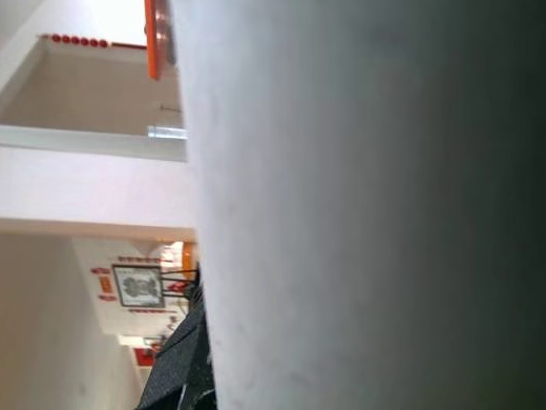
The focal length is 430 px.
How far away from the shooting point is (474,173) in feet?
0.13

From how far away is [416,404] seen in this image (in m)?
0.05

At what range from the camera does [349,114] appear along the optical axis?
3.9cm

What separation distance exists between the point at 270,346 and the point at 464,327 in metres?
0.02

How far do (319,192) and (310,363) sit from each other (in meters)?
0.02

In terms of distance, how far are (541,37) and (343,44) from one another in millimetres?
17

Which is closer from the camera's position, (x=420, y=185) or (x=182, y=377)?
(x=420, y=185)

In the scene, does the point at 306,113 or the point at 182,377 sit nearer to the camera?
the point at 306,113

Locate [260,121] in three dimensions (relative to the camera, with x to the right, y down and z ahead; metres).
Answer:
(-0.001, -0.008, 0.043)

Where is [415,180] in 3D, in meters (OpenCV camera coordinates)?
(0.014, -0.002, 0.040)

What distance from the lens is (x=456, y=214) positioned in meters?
0.04

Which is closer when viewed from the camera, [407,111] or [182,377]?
[407,111]

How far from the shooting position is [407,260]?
43 mm

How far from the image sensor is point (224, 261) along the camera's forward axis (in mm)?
53

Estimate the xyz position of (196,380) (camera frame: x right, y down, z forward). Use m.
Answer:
(-0.011, 0.026, 0.064)

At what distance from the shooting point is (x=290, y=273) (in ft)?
0.16

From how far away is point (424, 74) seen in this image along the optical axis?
0.04m

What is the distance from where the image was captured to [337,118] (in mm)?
40

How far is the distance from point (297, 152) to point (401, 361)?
0.091 feet

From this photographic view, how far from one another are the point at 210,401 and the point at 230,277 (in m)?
0.02
